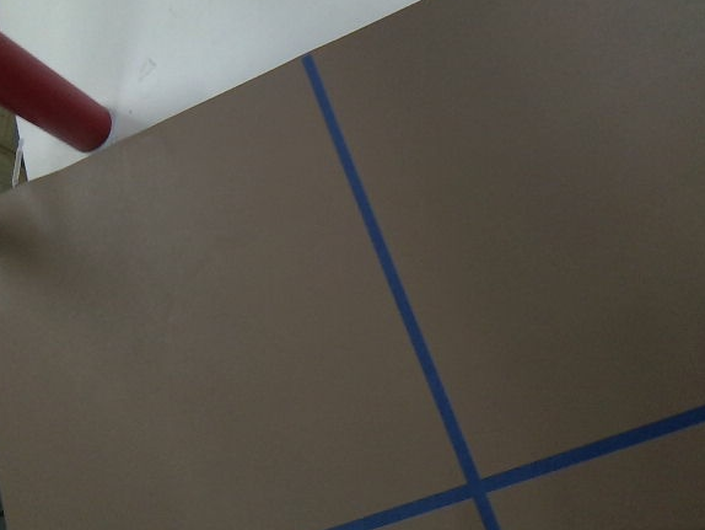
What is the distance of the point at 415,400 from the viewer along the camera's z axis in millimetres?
436

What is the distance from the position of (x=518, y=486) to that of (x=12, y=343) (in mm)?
463

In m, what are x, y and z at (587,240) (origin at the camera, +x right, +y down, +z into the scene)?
(0.177, -0.019, 0.433)

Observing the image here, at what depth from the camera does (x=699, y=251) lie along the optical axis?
41.4 centimetres

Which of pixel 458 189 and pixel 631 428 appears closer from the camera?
pixel 631 428

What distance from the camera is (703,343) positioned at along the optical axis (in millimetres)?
400

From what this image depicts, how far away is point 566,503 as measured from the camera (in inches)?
15.65

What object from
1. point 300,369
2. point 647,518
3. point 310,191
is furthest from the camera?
point 310,191

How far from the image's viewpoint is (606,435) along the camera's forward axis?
401mm

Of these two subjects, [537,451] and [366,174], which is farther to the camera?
[366,174]

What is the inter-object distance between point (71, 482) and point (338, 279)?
29.0 cm

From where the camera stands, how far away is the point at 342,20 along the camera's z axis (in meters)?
0.641

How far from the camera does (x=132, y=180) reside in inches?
21.32

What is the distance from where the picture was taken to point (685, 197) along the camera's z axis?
42.4cm

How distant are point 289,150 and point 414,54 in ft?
0.452

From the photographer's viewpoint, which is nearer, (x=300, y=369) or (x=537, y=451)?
(x=537, y=451)

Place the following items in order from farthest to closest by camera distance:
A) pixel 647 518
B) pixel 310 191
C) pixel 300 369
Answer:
pixel 310 191, pixel 300 369, pixel 647 518

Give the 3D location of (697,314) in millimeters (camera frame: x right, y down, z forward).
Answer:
(243, 35, 405)

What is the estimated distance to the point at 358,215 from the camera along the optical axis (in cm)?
48.0

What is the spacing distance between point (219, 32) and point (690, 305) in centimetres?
57.1

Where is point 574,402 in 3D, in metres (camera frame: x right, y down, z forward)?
(0.159, 0.099, 0.411)

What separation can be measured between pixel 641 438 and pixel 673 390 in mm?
40

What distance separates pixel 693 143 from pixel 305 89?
1.045 ft
